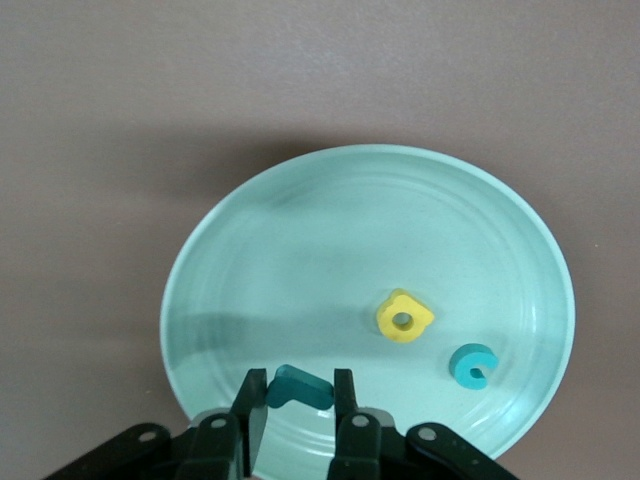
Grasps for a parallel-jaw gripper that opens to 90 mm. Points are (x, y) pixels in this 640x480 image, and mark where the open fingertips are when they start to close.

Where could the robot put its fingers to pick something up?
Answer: [[367, 293], [434, 337]]

